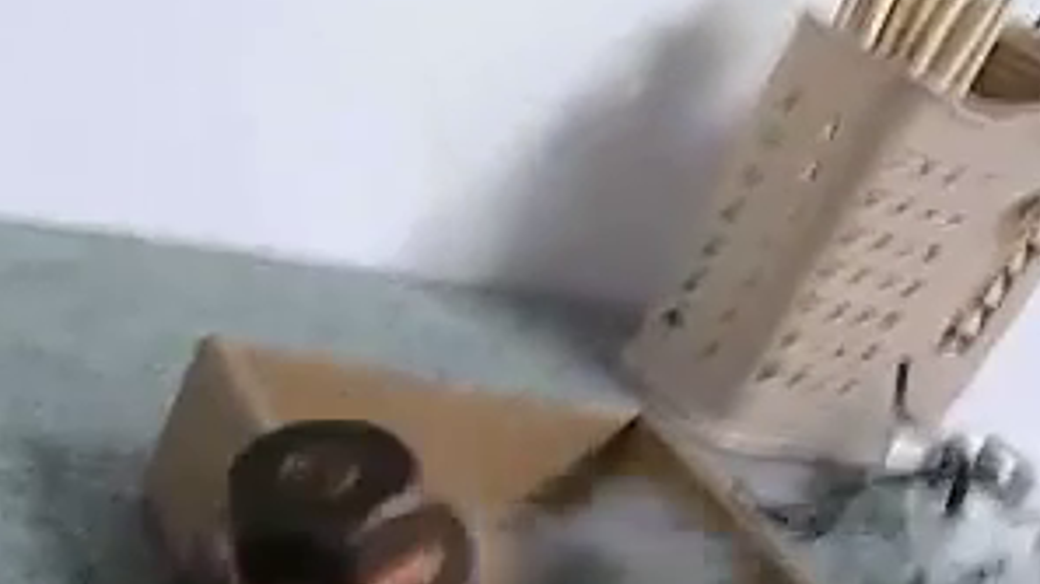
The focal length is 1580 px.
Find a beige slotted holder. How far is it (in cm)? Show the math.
Pixel: (891, 215)
Opposite edges: (729, 154), (1021, 307)
Size in the image = sqrt((1021 - 729)**2 + (307 - 154)**2) = 330 px
True size ~ 12.2 cm
Distance = focal length * true size / size in the image = 1580 * 12.2 / 330 = 58.4 cm
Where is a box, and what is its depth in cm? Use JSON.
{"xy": [502, 452], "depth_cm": 45.6}
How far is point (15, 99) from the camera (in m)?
0.507
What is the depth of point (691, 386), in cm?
61.6
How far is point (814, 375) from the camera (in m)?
0.591
